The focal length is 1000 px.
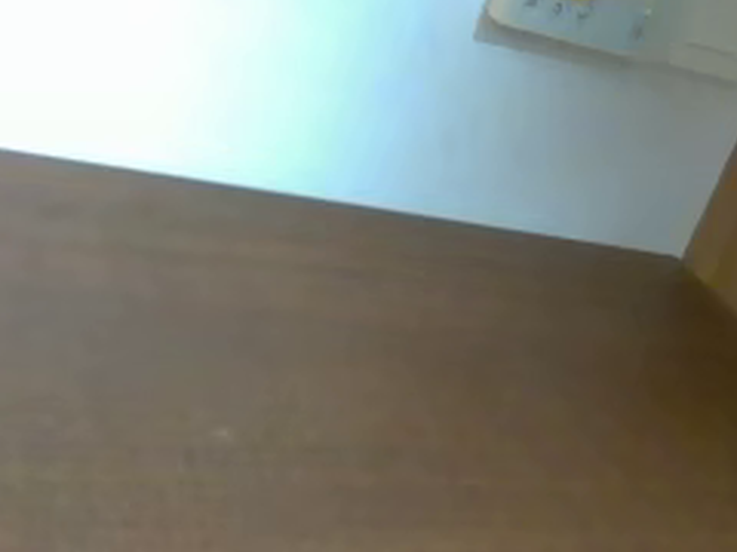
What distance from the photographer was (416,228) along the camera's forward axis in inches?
26.84

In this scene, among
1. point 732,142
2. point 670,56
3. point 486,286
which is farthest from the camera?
point 732,142

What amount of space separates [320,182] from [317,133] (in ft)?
0.11

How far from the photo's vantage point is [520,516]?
0.42m

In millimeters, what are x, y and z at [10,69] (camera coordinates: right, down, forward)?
(-192, -112, 586)

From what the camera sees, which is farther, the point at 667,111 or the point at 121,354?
the point at 667,111

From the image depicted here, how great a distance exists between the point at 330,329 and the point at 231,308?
5.0cm

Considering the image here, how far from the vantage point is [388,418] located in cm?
46.5

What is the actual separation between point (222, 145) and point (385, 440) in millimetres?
264

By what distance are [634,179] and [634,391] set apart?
235 millimetres

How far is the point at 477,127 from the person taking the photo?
0.68 meters

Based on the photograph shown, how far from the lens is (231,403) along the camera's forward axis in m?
0.44

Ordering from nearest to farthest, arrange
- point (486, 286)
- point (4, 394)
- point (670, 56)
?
point (4, 394)
point (486, 286)
point (670, 56)

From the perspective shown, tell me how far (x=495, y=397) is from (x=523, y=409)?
0.02m

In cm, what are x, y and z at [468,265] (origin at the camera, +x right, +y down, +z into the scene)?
(6.7, -0.7, 65.5)

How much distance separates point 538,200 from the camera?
0.73 m

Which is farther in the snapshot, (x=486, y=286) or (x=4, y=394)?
(x=486, y=286)

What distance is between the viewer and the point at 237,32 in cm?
60.8

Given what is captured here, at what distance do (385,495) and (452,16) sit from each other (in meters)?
0.34

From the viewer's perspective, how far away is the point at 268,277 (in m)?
0.56

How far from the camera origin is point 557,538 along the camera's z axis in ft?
1.37

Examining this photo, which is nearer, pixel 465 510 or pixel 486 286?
pixel 465 510

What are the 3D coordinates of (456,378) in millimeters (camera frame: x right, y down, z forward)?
(47, 54, 516)
